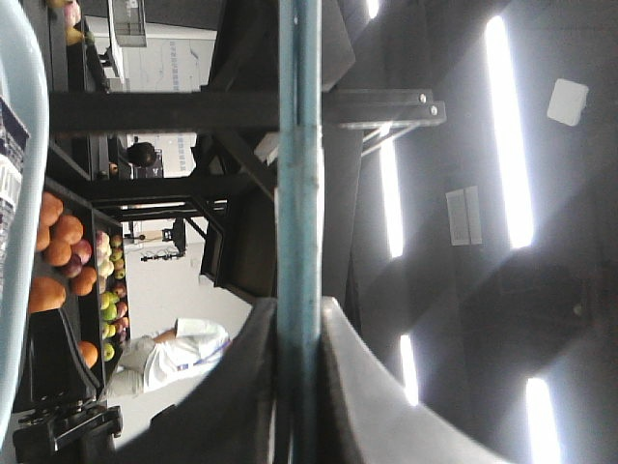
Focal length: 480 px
Question: I need to know if the surface at <239, 404> is closer than 4 in to the camera.
Answer: Yes.

Question: I want to know how far the surface at <325, 219> is from the camera. (in inches) Roughly is fine.
Answer: 34 in.

Question: How far is it from the surface at <363, 439> over to the surface at <203, 207>? (in inches) Roughly is fine.
Answer: 76 in.

Question: does the surface at <203, 207> sit closer to the lens than the surface at <22, 246> does
Answer: No.

